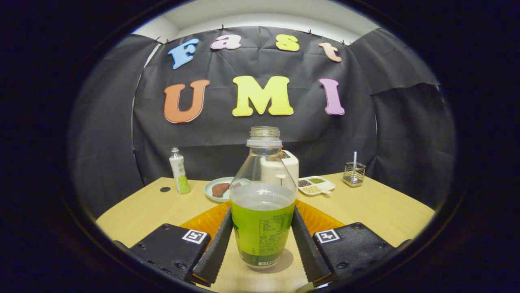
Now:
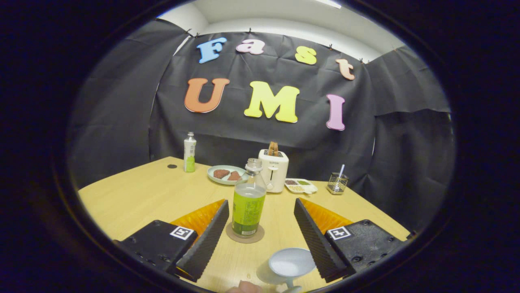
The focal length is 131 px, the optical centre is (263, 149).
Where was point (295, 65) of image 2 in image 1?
[278, 54]
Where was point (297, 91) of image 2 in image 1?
[286, 80]
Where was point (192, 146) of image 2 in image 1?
[180, 163]
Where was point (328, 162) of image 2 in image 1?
[335, 151]
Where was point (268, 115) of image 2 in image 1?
[260, 111]
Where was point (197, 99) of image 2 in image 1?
[178, 108]
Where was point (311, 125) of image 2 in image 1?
[310, 114]
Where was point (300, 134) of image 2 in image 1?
[299, 126]
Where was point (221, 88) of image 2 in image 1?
[202, 91]
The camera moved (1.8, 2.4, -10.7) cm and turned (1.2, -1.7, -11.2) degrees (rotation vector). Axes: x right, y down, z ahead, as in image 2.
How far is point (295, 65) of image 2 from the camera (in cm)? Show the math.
Same point in image 1: (278, 54)
Lens distortion: too large to triangulate
Depth by eye ≈ 79.3 cm
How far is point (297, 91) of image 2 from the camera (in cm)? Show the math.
Same point in image 1: (286, 80)
Lens distortion: too large to triangulate
Depth by eye ≈ 81.8 cm
